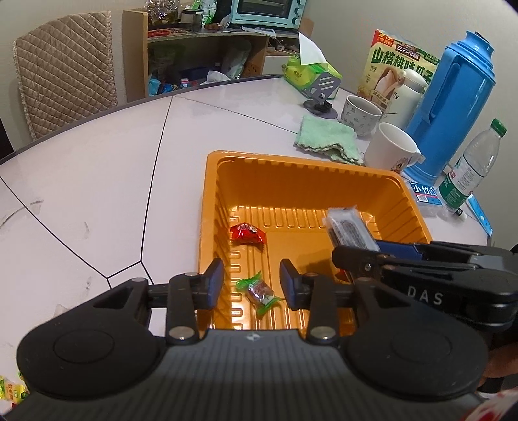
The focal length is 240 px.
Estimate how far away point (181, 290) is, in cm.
8.7
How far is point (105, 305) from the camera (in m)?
0.072
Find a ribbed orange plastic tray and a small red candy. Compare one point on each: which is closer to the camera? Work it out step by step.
Ribbed orange plastic tray: pixel (285, 196), depth ≈ 30.5 cm
Small red candy: pixel (243, 233), depth ≈ 26.2 cm
Depths: 26.2 < 30.5
Closer: small red candy
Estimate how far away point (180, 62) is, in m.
1.120
